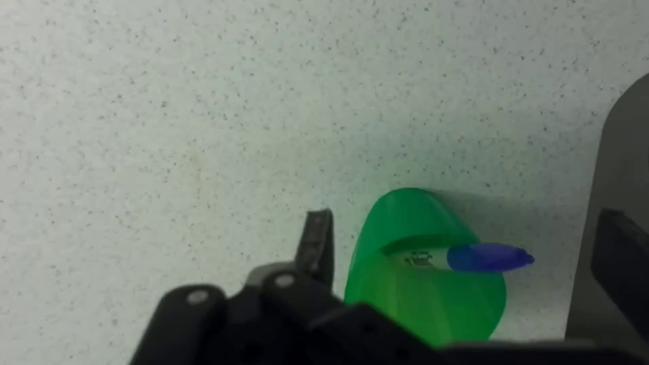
From where this photo was taken, how far away is point (49,67)? Use centimeters. No need to be exact. Leave out the unit. 28
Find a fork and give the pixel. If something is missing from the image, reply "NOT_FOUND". NOT_FOUND
Could you tell me how far apart point (387,148) and point (307,160) really are? Use centimeters. No need to be exact. Leave out the unit. 5
